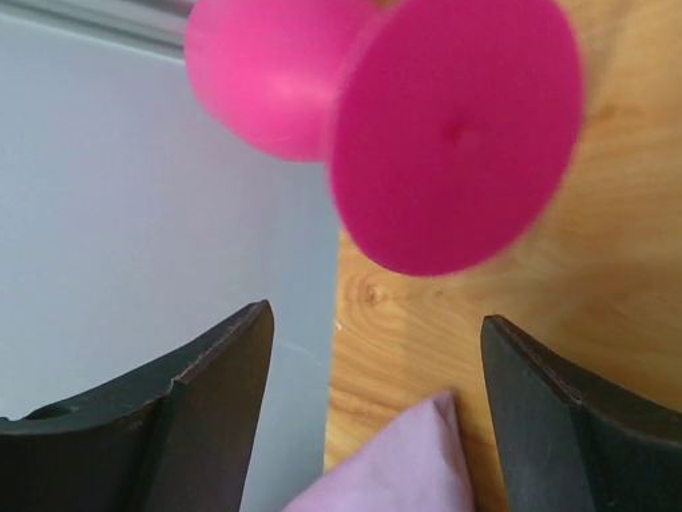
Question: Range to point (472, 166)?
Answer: around 12.5 cm

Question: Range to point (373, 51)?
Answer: around 10.5 cm

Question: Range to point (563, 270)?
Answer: around 14.2 cm

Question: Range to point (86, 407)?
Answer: around 7.7 cm

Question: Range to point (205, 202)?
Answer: around 29.6 cm

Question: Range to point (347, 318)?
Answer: around 25.7 cm

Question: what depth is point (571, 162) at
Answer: around 14.2 cm

